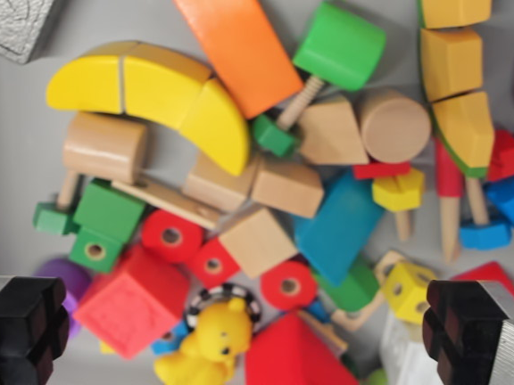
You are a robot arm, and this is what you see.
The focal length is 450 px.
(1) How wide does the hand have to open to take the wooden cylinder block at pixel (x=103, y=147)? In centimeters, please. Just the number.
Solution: 5.1
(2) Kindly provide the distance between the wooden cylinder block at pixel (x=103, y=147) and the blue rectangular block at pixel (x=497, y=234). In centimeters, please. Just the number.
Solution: 27.7
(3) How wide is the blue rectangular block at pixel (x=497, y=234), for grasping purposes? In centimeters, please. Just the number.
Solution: 1.7
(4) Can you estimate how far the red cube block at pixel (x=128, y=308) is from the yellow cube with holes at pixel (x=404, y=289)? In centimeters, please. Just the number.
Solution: 20.1
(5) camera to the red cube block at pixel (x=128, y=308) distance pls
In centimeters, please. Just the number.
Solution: 32.2
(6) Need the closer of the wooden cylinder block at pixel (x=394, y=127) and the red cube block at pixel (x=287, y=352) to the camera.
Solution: wooden cylinder block
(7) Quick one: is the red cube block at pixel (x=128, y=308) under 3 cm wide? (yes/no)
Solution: No
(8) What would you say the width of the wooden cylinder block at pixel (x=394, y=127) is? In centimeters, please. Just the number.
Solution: 4.1
